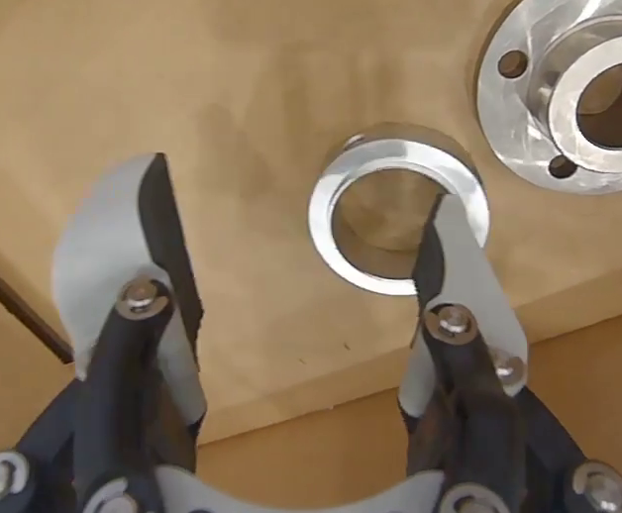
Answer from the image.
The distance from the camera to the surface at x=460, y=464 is 0.071 metres.
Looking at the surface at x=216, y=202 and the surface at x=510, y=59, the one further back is the surface at x=216, y=202.
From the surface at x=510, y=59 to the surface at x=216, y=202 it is 0.094 metres.
